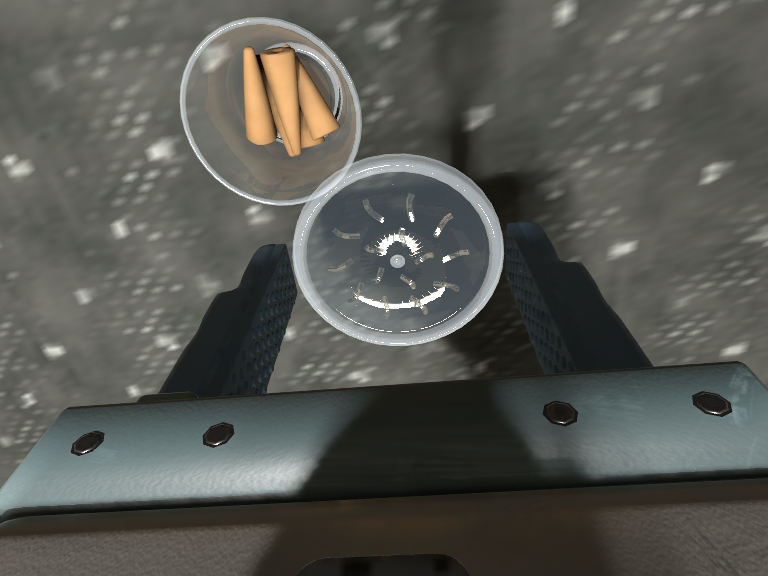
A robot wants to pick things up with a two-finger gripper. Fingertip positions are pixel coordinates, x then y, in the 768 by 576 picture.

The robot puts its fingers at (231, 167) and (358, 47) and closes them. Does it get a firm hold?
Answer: Yes

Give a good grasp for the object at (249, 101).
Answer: [[228, 32], [348, 150]]

